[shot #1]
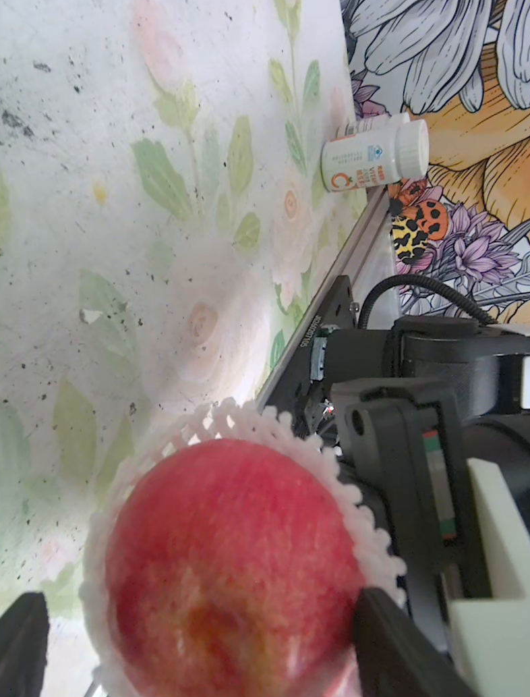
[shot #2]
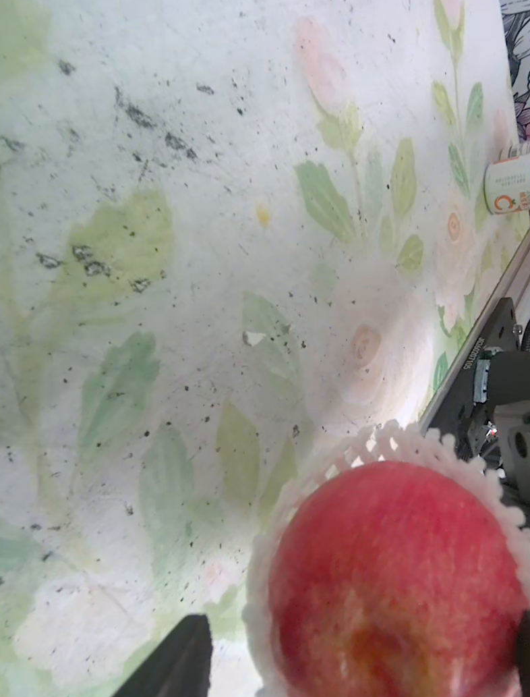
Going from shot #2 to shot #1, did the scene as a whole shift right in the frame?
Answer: no
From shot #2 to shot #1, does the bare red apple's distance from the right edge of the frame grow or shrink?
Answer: grow
